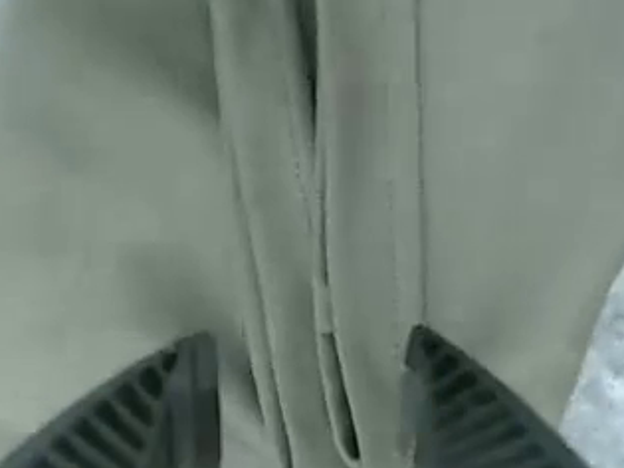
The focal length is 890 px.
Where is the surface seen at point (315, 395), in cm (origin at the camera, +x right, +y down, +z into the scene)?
(0.1, 3.0, 16.6)

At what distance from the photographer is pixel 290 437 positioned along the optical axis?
16.7cm

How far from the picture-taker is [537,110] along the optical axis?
0.522 ft

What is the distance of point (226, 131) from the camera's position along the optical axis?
0.523 ft

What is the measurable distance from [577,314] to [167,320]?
76 mm

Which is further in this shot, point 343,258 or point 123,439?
point 343,258

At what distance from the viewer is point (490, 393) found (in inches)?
4.35

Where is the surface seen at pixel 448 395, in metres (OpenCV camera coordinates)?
(0.017, 0.020, 0.112)

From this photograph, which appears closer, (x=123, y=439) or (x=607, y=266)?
(x=123, y=439)

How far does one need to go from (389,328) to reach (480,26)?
56 millimetres

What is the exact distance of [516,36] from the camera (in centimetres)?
15.7

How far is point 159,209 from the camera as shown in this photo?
0.163m

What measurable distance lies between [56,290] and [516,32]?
0.315ft

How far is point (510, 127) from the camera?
0.523 feet

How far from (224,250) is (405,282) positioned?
3.3 cm

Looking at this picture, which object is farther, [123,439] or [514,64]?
[514,64]

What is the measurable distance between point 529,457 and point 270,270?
73mm

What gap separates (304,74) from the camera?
158 mm

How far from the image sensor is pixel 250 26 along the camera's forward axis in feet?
0.517

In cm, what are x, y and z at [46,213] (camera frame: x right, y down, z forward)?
(-5.0, -0.4, 16.6)

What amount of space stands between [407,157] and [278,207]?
0.025 metres
